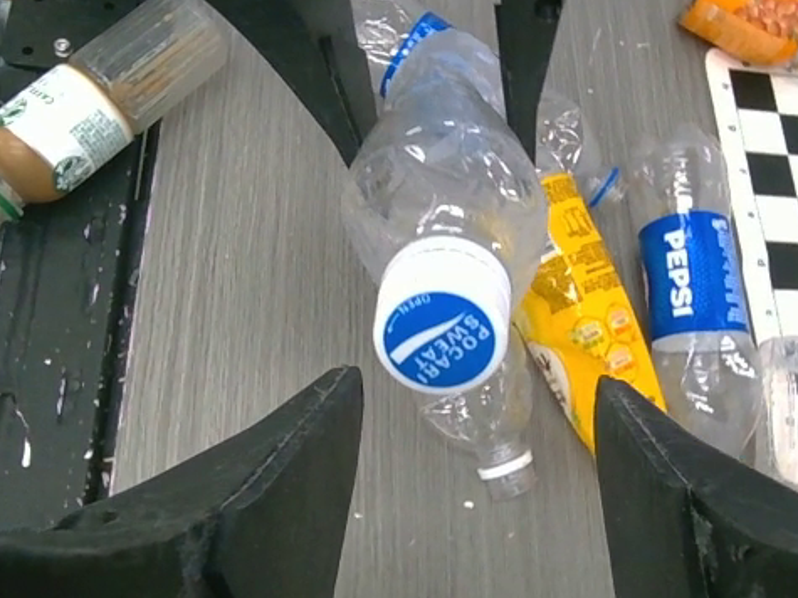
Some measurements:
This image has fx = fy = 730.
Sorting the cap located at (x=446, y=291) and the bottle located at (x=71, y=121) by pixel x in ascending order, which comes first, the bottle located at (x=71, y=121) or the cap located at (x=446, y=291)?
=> the bottle
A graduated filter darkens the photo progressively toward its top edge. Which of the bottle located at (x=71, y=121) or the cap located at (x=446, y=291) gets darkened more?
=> the bottle
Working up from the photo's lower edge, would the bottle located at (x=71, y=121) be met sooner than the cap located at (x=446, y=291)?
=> no
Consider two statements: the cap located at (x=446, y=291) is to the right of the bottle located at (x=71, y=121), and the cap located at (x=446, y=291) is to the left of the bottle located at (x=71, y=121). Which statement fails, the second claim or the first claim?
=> the second claim
